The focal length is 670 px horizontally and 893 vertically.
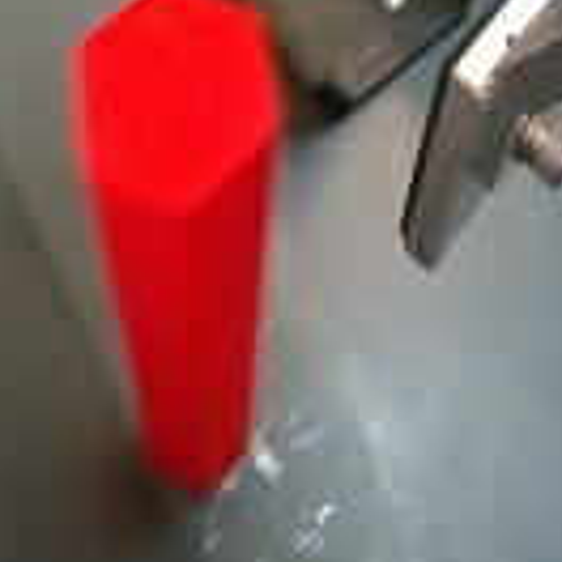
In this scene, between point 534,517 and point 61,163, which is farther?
point 61,163

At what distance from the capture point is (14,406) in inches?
8.34

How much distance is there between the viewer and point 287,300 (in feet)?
0.902

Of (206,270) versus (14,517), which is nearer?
(206,270)

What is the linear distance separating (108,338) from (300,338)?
0.076 m

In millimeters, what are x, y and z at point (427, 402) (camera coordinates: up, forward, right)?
(-34, 265, 56)

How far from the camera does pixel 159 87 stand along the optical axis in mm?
119

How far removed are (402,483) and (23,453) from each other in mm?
133

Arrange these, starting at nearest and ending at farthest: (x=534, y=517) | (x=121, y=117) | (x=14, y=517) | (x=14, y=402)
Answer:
(x=121, y=117)
(x=14, y=517)
(x=14, y=402)
(x=534, y=517)

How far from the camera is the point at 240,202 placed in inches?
4.91

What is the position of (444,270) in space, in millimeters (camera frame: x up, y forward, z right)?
(4, 285, 69)

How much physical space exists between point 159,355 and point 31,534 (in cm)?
6.6

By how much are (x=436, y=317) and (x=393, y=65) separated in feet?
0.311

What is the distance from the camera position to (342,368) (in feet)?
0.875

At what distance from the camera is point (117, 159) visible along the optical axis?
11.4 centimetres

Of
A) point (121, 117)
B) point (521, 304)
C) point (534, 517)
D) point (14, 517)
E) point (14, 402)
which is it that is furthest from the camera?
point (521, 304)

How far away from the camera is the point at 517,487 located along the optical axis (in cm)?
25.6

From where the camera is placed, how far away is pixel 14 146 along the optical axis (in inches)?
11.43

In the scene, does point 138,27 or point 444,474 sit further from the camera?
point 444,474

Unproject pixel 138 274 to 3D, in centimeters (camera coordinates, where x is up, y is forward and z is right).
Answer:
(0.1, 13.5, -2.9)

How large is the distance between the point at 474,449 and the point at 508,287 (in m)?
0.056

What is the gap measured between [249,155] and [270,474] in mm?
151

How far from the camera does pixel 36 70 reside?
30.6cm
